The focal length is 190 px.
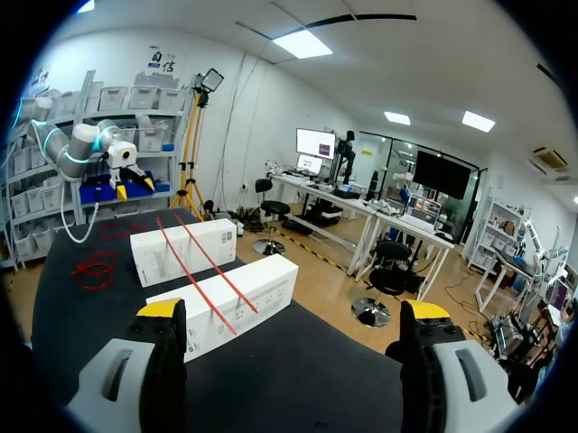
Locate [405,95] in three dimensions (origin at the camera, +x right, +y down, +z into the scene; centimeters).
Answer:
(191.8, -214.8, 231.0)

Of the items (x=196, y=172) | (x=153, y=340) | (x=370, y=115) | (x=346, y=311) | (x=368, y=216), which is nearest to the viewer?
(x=153, y=340)

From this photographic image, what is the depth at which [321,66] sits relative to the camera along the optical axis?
228.3 centimetres

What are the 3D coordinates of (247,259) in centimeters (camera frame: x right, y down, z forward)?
(-49.1, 40.7, 193.5)

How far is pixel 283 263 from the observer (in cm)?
36.5

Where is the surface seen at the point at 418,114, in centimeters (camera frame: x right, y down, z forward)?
(255.3, -218.2, 282.6)

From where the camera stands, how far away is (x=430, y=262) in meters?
2.645

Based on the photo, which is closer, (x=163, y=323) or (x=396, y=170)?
(x=163, y=323)

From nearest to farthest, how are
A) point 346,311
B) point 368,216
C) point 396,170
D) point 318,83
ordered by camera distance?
point 346,311, point 368,216, point 318,83, point 396,170

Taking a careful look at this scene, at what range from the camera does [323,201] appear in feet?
11.091

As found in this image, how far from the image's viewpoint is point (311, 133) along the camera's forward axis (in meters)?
2.358

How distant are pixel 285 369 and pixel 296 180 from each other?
7.102 feet

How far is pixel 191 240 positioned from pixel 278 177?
6.759ft

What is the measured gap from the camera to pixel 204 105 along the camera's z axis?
1672 mm

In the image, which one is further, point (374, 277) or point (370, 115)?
point (370, 115)

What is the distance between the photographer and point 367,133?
5.119m

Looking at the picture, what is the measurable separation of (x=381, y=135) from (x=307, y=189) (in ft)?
14.428

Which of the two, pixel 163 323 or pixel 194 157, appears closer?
pixel 163 323

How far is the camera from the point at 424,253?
2.950m

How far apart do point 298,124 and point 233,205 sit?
2.022m

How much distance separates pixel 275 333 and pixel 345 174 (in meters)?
3.250

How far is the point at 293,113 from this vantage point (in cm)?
324.3

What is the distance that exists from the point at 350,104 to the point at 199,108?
3492mm
